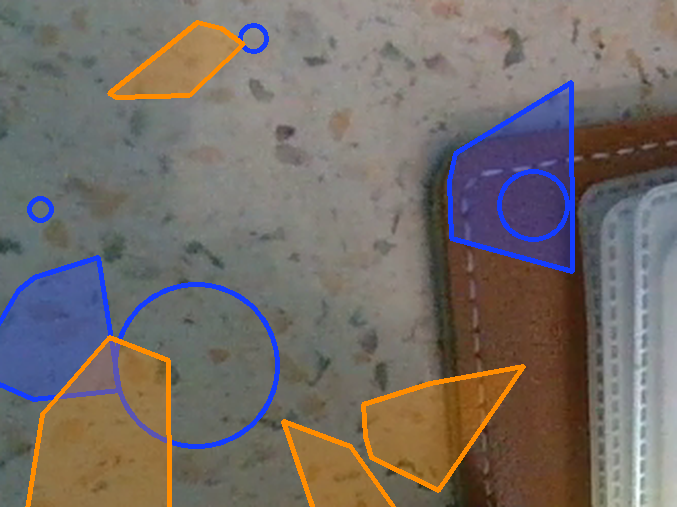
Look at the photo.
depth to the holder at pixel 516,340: 3.3 inches
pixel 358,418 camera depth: 3.2 inches
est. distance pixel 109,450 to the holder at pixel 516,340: 1.6 inches
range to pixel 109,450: 2.9 inches
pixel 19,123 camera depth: 2.6 inches
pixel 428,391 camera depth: 3.3 inches
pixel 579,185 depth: 3.2 inches
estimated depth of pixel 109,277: 2.8 inches
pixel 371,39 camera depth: 2.9 inches
